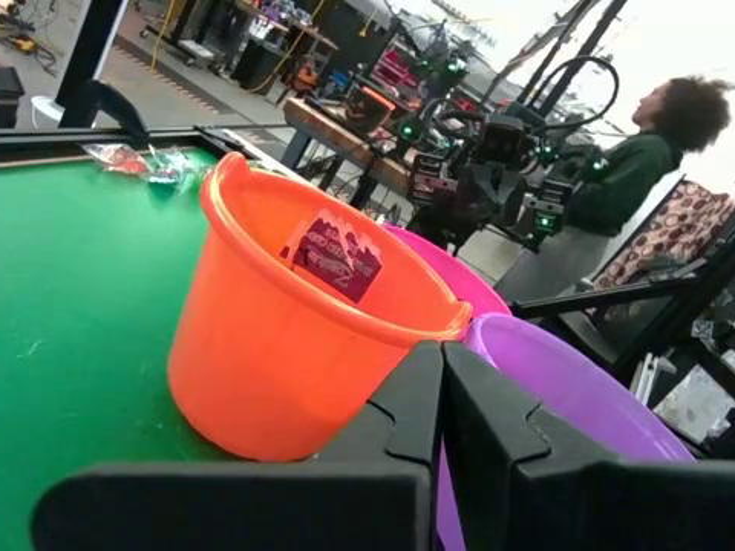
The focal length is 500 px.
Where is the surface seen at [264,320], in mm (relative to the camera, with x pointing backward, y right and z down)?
(-238, -48, 21)

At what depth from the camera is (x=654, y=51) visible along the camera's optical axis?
3561 mm

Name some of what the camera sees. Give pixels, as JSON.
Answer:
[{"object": "person", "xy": [659, 138]}]

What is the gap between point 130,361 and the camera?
0.32 metres

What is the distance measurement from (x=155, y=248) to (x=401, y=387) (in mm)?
413

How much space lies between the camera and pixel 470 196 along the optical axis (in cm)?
54.4

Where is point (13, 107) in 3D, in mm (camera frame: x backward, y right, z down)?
(-1882, -1287, -610)

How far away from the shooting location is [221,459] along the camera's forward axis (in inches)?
11.39

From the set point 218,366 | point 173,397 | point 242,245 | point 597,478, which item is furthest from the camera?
point 173,397

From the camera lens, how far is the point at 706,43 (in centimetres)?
342.6

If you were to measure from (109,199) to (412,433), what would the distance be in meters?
0.48

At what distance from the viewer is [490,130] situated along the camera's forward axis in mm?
535

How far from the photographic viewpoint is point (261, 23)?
498.8 centimetres

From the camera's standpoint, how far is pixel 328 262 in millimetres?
374

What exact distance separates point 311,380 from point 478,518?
0.610 ft

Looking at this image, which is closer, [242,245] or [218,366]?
[242,245]

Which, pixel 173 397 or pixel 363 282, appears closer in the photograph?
pixel 173 397

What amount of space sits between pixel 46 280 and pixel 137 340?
0.07 metres
